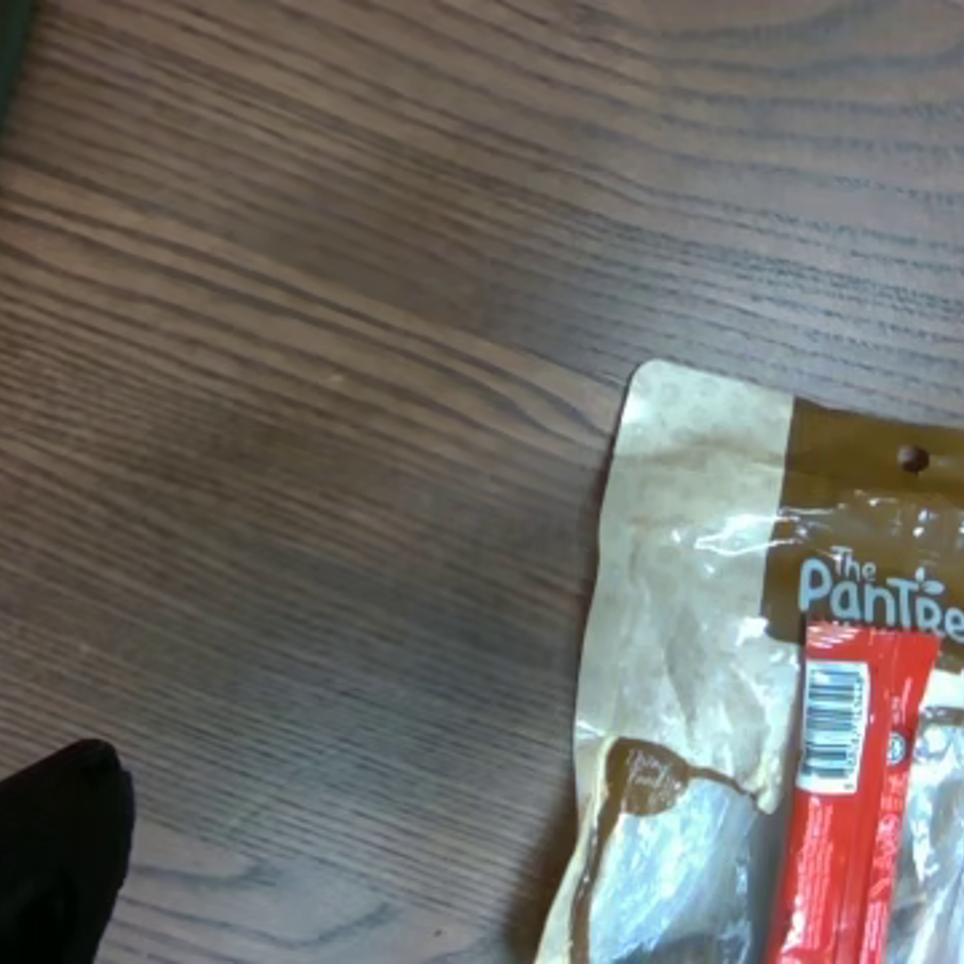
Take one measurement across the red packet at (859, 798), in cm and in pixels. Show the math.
True size ~ 2.7 cm
Edge pixels: (796, 791), (902, 804)
Apparent size = sqrt((902 - 796)**2 + (804 - 791)**2) = 107 px
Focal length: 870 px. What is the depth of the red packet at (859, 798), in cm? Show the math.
Distance from the camera = focal length * true size / apparent size = 870 * 2.7 / 107 = 22.0 cm
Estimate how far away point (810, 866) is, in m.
0.22
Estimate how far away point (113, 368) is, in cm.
22.9
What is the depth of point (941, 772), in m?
0.23
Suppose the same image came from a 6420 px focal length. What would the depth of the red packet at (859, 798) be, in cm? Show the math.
Distance from the camera = focal length * true size / apparent size = 6420 * 2.7 / 107 = 162.0 cm
